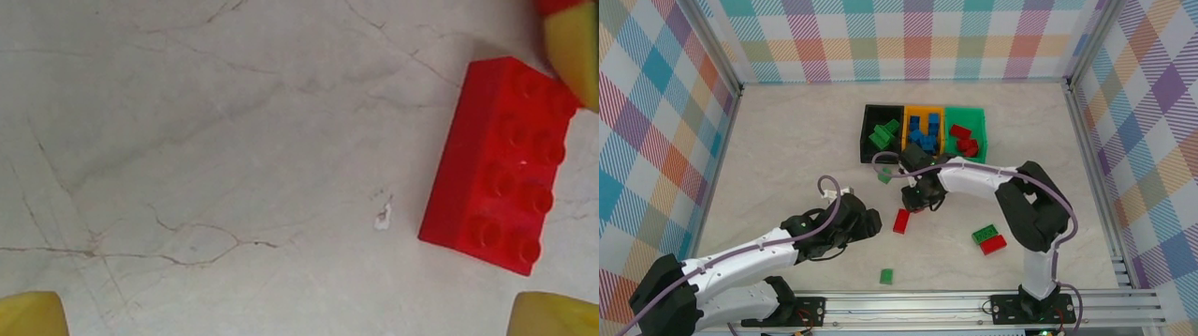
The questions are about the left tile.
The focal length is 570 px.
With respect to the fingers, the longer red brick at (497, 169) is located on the right.
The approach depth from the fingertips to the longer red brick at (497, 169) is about 8.0 centimetres.
